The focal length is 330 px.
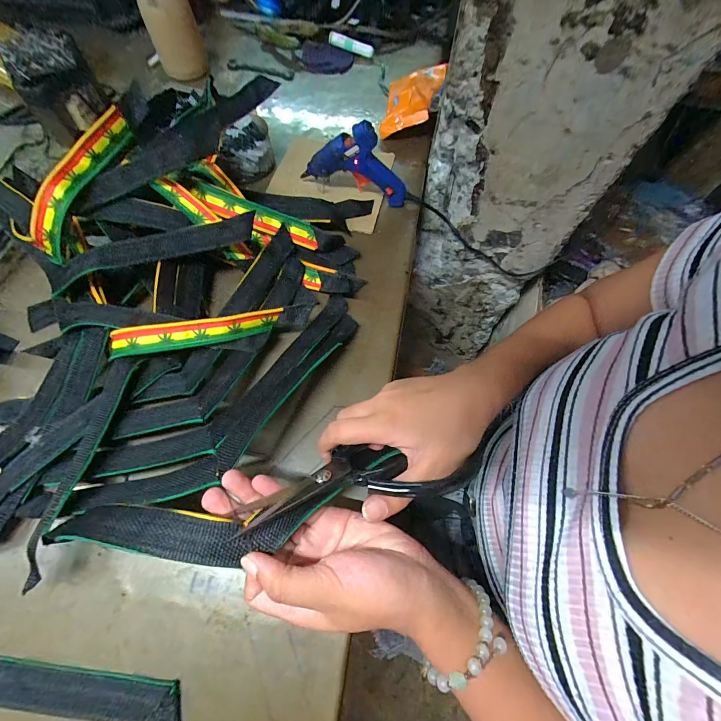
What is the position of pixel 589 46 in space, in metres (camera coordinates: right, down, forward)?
(0.189, -0.260, 0.274)

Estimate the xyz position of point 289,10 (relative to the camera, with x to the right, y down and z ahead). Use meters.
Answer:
(-0.188, -0.925, 0.874)

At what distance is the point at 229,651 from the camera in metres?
0.256

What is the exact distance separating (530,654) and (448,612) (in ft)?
0.171

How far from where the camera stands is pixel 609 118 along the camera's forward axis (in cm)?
31.4

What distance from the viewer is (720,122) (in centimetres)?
62.8

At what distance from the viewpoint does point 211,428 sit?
283 millimetres

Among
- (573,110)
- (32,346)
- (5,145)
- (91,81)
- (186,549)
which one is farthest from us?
(5,145)

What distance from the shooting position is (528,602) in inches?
7.92

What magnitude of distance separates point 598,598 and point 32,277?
605mm

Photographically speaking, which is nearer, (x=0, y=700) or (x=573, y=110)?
(x=0, y=700)

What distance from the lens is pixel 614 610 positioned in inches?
6.26

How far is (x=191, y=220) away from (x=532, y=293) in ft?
1.741

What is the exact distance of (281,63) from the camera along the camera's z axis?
679 mm

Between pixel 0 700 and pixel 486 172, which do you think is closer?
pixel 0 700

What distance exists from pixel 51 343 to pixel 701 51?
656mm

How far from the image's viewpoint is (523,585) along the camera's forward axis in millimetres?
209

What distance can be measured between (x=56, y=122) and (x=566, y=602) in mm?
737

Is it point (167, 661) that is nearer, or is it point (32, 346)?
point (167, 661)

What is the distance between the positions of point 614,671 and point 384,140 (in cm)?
61.3

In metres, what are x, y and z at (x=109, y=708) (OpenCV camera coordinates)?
(-0.182, 0.252, 0.240)

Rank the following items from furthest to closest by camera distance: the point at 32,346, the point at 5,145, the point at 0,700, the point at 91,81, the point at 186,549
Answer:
the point at 5,145 → the point at 91,81 → the point at 32,346 → the point at 0,700 → the point at 186,549

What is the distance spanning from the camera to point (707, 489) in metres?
0.149
